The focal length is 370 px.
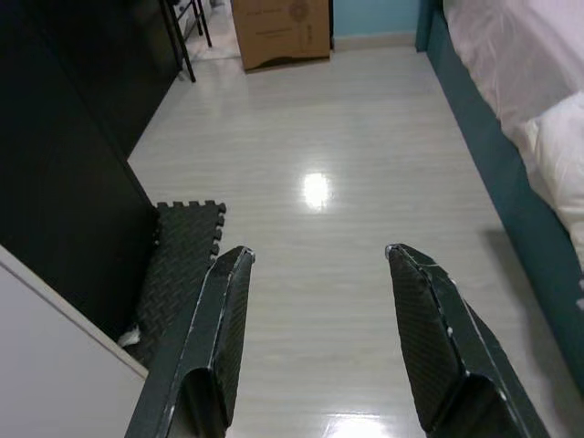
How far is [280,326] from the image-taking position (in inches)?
34.95

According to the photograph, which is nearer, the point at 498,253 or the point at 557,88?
the point at 557,88

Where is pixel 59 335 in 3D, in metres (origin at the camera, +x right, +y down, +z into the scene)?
(-0.332, 0.162, 0.523)

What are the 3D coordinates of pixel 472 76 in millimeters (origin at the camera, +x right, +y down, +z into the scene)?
(523, -428, 1112)

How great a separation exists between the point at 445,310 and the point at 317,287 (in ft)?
2.888

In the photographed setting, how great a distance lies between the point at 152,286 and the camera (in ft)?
3.240

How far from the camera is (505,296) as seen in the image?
88.9cm

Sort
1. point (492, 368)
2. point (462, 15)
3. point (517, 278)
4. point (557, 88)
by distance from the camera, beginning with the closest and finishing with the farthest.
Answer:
point (492, 368) → point (557, 88) → point (517, 278) → point (462, 15)

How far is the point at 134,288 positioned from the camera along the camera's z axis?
943mm

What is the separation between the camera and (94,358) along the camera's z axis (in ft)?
1.951

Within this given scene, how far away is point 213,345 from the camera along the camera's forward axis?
6.9 cm

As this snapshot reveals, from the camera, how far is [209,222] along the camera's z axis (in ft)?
3.692

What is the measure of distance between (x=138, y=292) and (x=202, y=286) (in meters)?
0.979

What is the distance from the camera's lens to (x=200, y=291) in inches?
3.23

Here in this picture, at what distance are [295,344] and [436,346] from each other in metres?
0.820

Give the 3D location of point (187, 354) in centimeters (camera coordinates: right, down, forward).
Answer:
(-2.0, 2.4, 6.7)

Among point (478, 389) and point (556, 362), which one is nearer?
point (478, 389)

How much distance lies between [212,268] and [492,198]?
1150 mm

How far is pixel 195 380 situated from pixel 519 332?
0.954m

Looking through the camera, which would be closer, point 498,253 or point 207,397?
point 207,397

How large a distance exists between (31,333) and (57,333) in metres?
0.045

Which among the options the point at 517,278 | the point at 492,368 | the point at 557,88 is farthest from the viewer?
the point at 517,278

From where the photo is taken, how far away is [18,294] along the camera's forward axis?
0.457 metres
